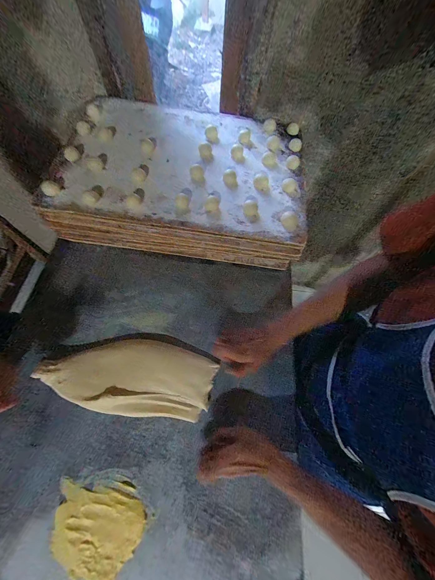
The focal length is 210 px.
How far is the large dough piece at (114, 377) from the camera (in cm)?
42.0
